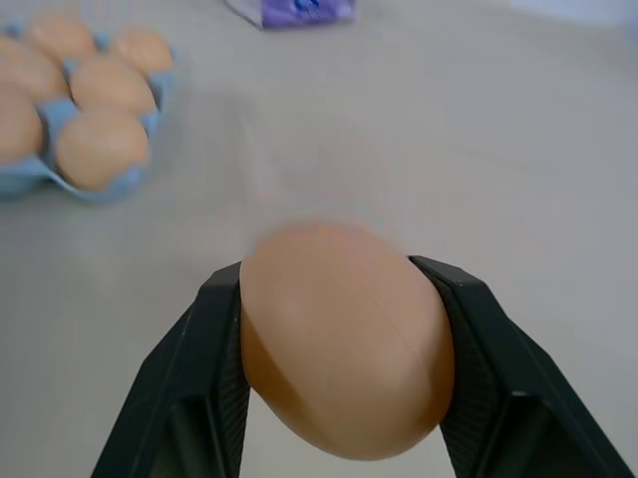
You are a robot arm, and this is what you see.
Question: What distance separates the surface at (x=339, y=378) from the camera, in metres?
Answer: 0.066 m

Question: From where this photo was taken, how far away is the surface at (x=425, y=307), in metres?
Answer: 0.073 m

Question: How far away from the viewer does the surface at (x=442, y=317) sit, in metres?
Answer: 0.074 m

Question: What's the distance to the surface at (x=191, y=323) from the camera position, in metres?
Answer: 0.067 m

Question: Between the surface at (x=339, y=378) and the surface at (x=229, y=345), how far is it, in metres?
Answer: 0.019 m

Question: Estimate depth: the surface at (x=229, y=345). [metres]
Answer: 0.065 m

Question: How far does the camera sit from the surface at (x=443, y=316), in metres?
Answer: 0.074 m

